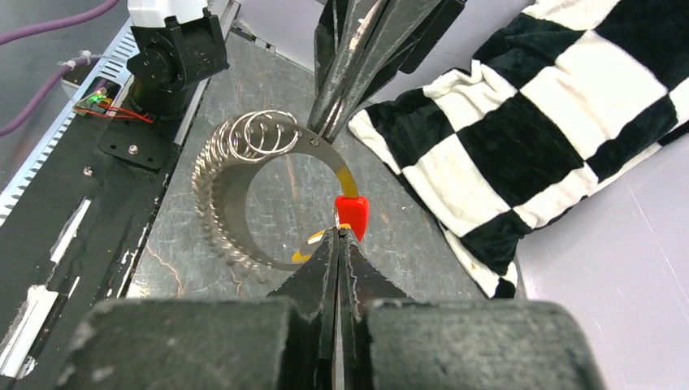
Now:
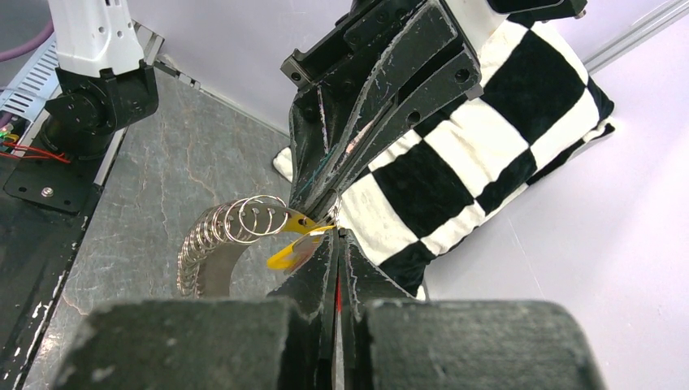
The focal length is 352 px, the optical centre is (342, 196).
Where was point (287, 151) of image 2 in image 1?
[363, 113]
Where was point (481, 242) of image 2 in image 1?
[593, 213]
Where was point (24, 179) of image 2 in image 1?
[115, 137]
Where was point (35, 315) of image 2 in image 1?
[123, 261]
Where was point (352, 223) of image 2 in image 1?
[432, 189]
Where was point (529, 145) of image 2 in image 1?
[667, 91]
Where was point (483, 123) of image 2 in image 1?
[600, 65]
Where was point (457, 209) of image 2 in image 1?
[560, 173]
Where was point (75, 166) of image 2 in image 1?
[157, 125]
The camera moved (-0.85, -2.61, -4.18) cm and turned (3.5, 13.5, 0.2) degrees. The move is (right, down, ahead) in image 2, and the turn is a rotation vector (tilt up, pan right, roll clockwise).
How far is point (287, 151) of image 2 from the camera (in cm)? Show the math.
In image 1: (363, 113)
Lens distortion: small
Without the rotation = (363, 113) rotated by (-3.5, -13.5, -0.2) degrees = (279, 135)
Parallax in y = 135 - 151 = -16 px
Pixels from centre = 135 - 196 = -61 px
Depth = (focal length · move down - pixels from centre · move ahead) / parallax = (352 · (-2.61) - (-61) · (-4.18)) / (-16) = (-918.72 - 254.98) / (-16) = -1173.7 / (-16) = 73.4 cm
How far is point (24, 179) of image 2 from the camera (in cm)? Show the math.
In image 1: (115, 137)
Lens distortion: small
Without the rotation = (115, 137) rotated by (-3.5, -13.5, -0.2) degrees = (-24, 150)
Parallax in x = -24 - 24 = -48 px
Pixels from centre = -24 - 342 = -366 px
Depth = (focal length · move right - pixels from centre · move ahead) / parallax = (352 · (-0.85) - (-366) · (-4.18)) / (-48) = (-299.2 - 1529.88) / (-48) = -1829.08 / (-48) = 38.1 cm
